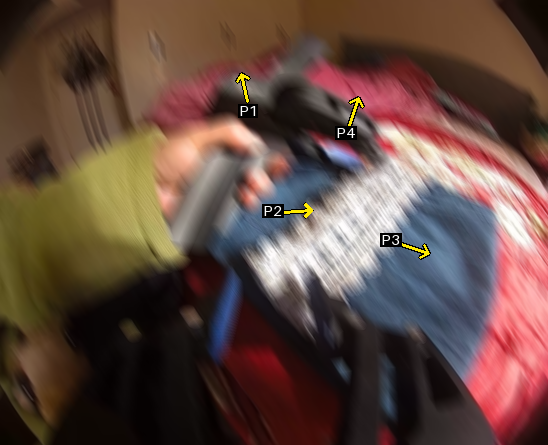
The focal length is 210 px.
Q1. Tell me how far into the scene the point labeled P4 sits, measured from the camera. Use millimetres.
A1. Measured from the camera, the point labeled P4 is 537 millimeters away.

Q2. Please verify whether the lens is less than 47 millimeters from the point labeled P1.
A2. Nope.

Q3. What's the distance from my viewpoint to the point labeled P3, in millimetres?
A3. The camera sees the point labeled P3 at a depth of 137 millimeters.

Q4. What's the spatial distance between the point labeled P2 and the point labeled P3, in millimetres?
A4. As the crow flies, the point labeled P2 to the point labeled P3 is 109 millimeters.

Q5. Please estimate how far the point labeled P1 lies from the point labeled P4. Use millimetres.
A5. The actual distance between the point labeled P1 and the point labeled P4 is close to 599 millimeters.

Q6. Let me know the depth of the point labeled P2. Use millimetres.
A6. The range from the camera to the point labeled P2 is 179 millimeters.

